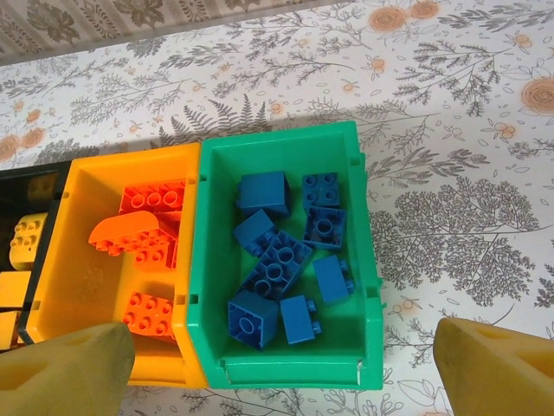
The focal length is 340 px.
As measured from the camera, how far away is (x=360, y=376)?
0.713 feet

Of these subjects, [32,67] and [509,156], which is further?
[32,67]

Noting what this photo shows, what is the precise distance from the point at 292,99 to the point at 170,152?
15.6 cm

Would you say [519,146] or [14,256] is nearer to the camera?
[519,146]

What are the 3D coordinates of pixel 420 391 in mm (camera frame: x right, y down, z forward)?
(101, 131, 240)

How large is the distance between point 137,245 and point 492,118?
338mm

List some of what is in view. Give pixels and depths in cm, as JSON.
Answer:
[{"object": "green container", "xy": [286, 143], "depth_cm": 25.7}, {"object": "yellow-orange container", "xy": [78, 260], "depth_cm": 27.3}]

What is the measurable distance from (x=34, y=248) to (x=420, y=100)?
1.349 feet

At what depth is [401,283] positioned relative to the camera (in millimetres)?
270

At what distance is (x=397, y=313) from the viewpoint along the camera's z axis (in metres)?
0.263

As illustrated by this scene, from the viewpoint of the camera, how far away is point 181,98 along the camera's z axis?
0.401m

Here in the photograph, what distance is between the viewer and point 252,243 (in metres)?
0.275

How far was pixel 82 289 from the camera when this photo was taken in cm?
27.5

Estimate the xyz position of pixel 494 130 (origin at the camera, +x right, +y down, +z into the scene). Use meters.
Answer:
(0.195, -0.070, 0.303)

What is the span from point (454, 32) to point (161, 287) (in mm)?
394

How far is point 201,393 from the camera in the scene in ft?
0.887

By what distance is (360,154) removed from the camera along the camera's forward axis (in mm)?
236

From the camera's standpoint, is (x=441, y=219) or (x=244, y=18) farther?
(x=244, y=18)
